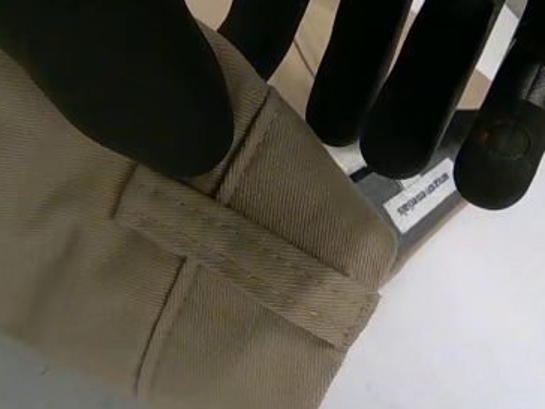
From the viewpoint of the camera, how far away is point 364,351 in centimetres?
22.8

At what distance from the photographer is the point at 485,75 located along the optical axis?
459mm

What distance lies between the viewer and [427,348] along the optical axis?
248 millimetres

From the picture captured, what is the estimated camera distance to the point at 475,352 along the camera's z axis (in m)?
0.264

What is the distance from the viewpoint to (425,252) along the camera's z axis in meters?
0.284

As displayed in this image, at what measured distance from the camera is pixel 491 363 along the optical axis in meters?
0.267
